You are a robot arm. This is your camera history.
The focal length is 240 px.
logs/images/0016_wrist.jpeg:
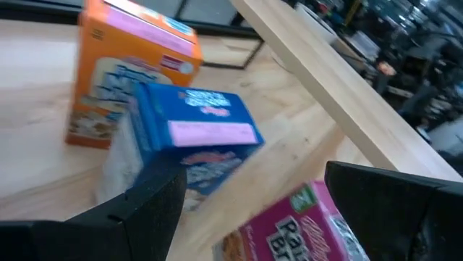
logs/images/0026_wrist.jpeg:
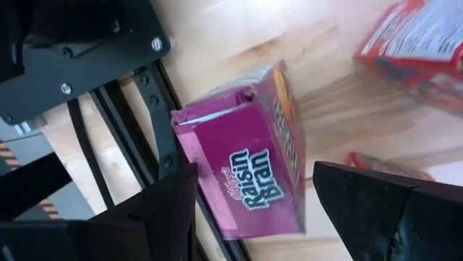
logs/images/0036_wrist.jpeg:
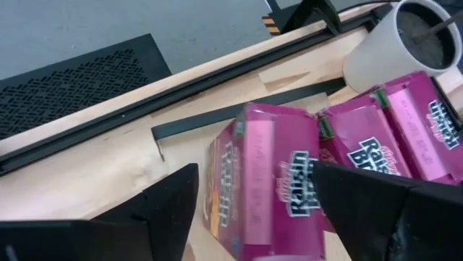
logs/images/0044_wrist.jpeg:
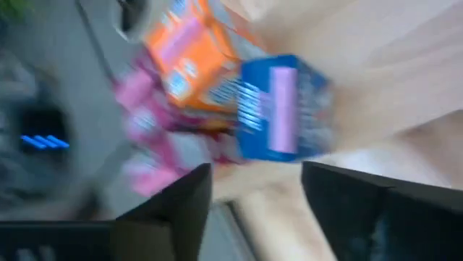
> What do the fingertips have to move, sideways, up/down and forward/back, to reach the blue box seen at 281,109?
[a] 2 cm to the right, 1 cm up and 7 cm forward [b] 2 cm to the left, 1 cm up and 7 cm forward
a
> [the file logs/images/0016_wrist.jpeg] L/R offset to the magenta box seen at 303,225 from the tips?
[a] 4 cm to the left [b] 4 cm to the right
b
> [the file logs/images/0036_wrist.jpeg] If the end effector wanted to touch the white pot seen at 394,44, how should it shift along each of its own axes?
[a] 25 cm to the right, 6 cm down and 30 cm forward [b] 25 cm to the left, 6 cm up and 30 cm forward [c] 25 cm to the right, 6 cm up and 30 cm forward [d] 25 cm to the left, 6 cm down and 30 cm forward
c
